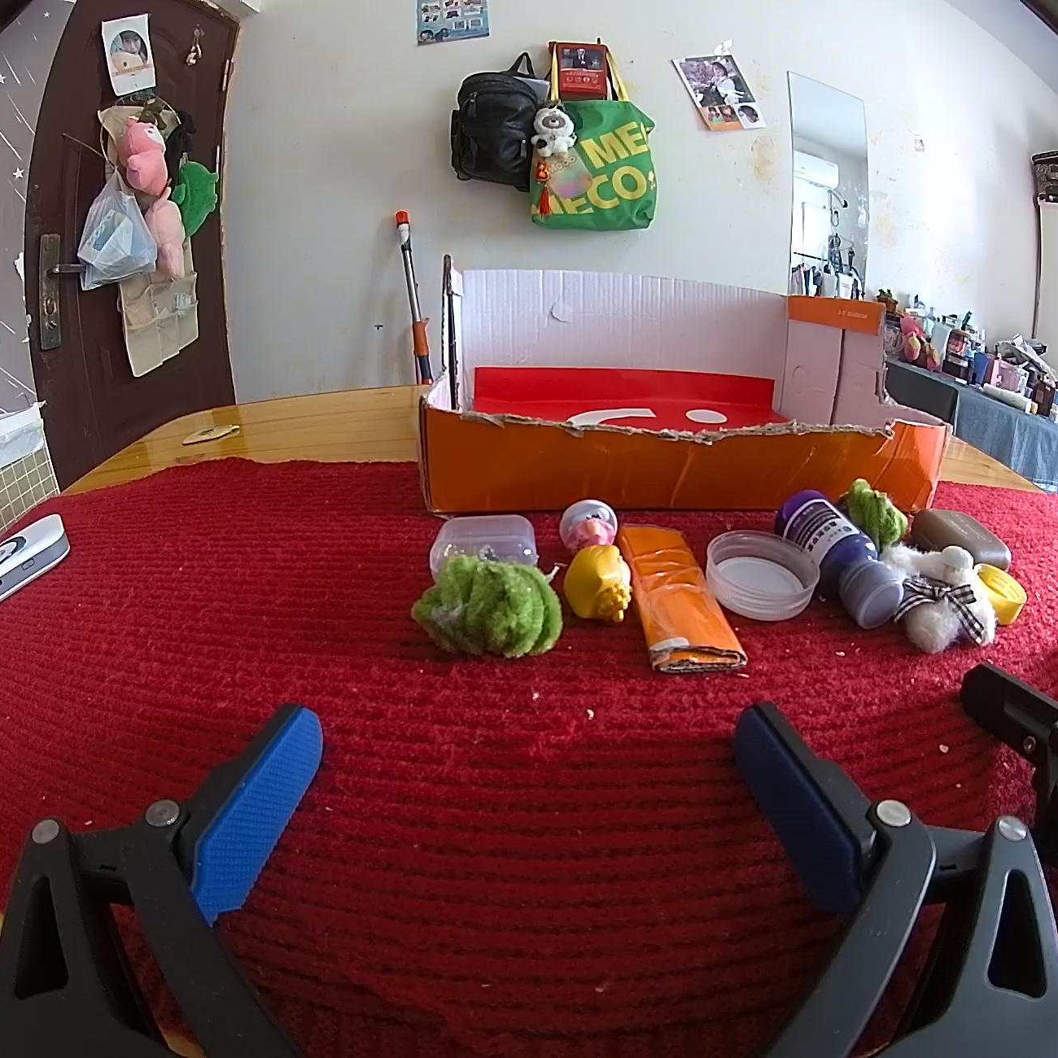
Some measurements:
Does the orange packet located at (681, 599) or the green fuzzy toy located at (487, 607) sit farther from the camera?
the orange packet
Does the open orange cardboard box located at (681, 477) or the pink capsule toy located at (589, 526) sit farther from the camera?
the open orange cardboard box
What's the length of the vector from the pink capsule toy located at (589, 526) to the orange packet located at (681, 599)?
40 mm
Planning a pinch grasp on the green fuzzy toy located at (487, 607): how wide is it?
26 mm
